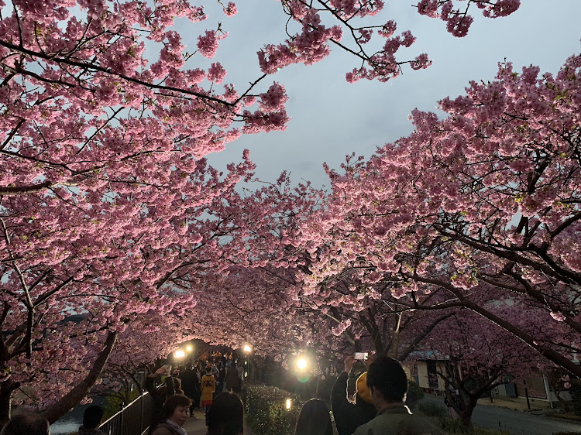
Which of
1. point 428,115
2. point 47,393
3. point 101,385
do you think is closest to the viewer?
point 428,115

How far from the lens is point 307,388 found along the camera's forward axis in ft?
53.5

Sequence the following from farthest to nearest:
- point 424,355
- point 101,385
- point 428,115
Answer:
point 424,355
point 101,385
point 428,115

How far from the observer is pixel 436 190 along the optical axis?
7367mm

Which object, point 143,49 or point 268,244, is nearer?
point 143,49

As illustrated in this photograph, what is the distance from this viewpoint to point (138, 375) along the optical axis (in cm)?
2606

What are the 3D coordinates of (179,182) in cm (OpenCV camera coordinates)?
(-281, -89, 896)

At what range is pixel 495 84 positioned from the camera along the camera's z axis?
581 cm

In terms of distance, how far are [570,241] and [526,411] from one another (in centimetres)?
2039

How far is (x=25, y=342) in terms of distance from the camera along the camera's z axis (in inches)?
260

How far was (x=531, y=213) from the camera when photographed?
5.61m

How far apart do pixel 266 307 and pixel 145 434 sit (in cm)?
900

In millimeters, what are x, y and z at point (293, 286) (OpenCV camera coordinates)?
(125, 3198, 16359)

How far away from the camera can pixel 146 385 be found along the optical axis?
12.9 m

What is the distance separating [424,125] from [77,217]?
8.37 m

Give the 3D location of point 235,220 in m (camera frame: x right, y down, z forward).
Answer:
(-2.36, 0.12, 15.10)

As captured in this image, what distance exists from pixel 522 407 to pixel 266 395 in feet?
61.1

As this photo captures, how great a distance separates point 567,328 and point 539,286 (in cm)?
305

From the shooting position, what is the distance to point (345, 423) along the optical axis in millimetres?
5109

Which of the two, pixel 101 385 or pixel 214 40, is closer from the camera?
pixel 214 40

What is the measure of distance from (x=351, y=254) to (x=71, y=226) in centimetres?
732

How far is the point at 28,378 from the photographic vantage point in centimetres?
685
